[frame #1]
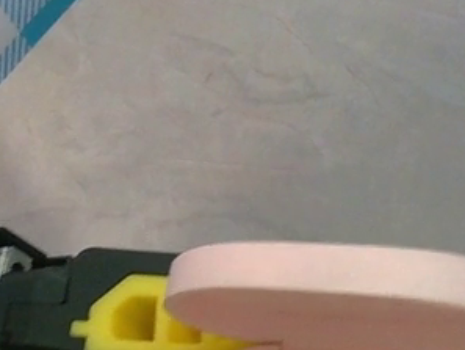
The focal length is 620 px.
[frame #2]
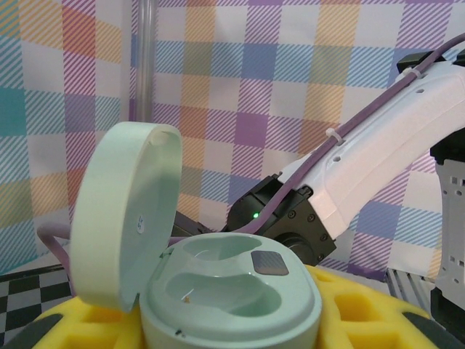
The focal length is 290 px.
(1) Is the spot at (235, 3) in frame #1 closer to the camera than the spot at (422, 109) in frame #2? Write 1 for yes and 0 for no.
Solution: 0
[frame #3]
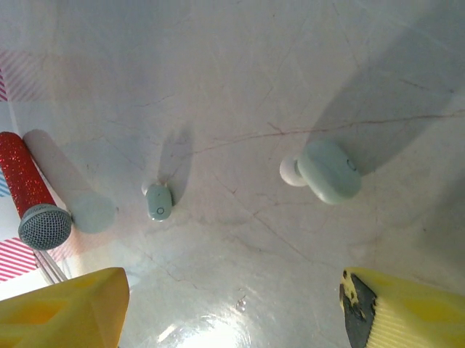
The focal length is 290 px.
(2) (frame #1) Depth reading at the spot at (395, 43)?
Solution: about 49.7cm
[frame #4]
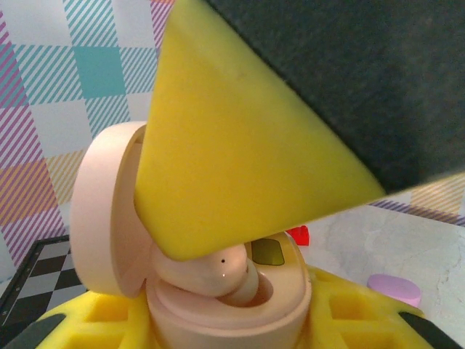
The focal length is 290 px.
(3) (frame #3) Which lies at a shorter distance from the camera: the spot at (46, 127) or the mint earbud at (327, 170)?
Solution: the mint earbud at (327, 170)
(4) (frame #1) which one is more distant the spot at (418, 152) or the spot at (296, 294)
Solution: the spot at (418, 152)
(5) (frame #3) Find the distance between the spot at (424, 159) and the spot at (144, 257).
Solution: about 19.5cm
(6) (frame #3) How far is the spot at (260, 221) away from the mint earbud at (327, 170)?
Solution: about 4.9cm
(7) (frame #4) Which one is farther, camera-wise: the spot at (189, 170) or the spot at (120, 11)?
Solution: the spot at (120, 11)
